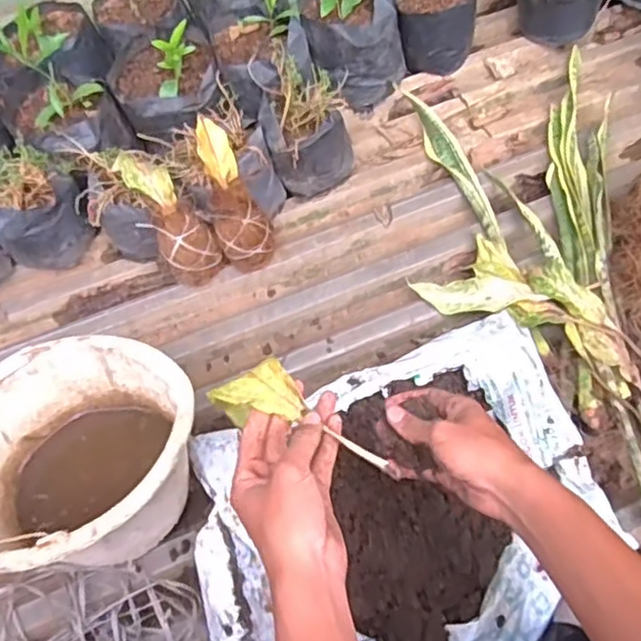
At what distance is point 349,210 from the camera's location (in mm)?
967

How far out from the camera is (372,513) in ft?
2.173

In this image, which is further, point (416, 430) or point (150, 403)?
point (150, 403)

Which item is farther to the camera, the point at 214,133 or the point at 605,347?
the point at 214,133

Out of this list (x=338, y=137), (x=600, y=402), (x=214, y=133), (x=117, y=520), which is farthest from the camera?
(x=338, y=137)

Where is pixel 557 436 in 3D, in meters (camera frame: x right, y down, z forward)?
(0.254, 0.123, 0.691)

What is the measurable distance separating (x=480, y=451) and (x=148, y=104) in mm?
709

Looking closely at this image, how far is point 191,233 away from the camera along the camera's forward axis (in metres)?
0.875

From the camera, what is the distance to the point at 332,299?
2.888 ft

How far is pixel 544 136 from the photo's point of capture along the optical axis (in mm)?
960

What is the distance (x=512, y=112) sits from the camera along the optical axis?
996 mm

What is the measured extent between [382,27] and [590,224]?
0.432 m

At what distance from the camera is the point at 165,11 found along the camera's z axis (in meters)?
1.012

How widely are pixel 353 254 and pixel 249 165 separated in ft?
0.616

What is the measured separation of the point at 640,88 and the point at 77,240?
879 millimetres

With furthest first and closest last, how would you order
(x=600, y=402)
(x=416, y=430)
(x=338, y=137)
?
(x=338, y=137) → (x=600, y=402) → (x=416, y=430)

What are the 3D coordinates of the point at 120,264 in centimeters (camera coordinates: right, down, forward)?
(-28.1, -8.3, 96.0)

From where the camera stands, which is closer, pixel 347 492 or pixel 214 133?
pixel 347 492

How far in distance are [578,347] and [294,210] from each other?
1.470 feet

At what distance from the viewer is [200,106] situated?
944 mm

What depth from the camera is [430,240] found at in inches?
35.94

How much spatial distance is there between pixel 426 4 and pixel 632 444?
0.723m

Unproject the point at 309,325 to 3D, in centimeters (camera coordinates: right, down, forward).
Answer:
(-1.3, 0.5, 87.9)
